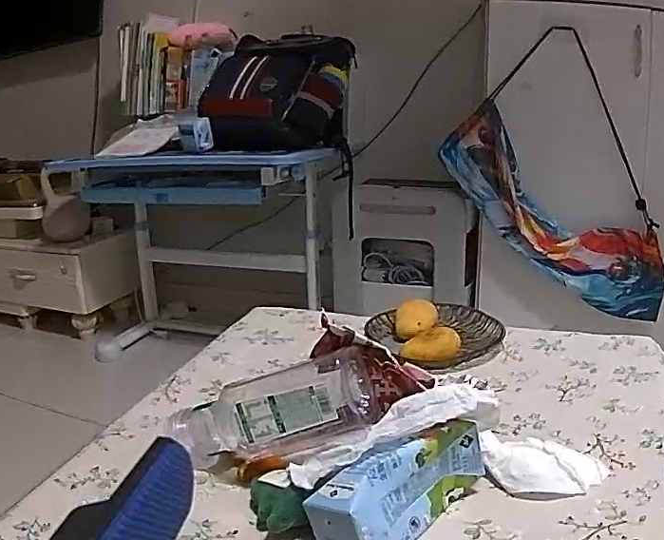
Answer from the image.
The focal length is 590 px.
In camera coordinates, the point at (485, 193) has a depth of 1.31m.
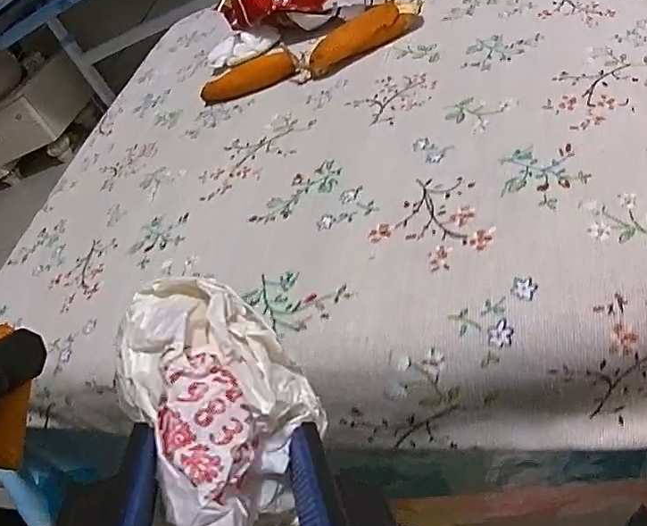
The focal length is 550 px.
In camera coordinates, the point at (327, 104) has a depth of 0.32m.
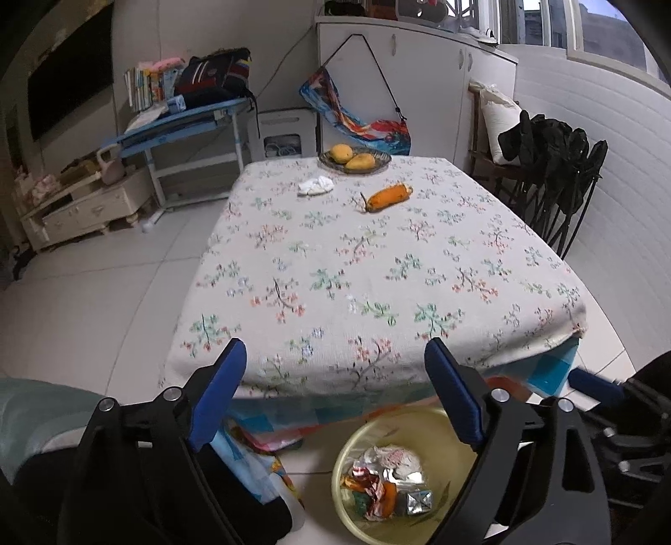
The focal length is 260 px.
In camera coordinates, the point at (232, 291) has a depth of 0.24m.
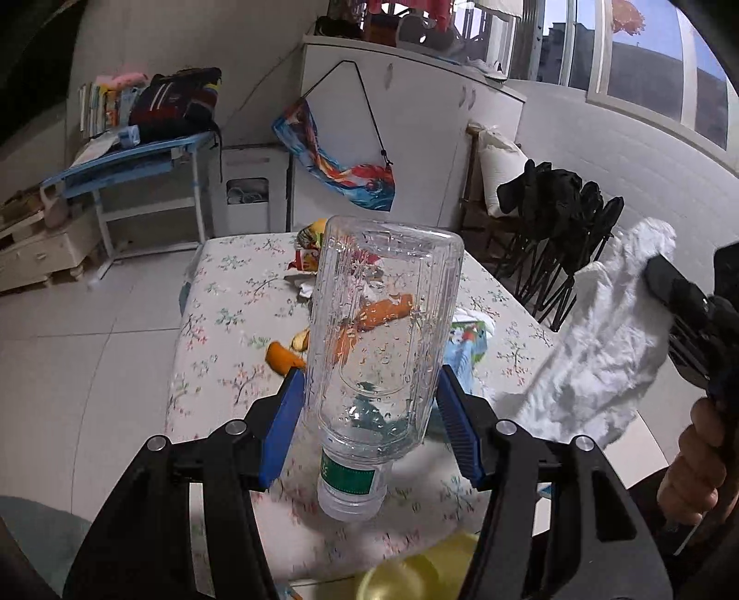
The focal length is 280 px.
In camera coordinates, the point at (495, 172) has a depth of 1.16m.
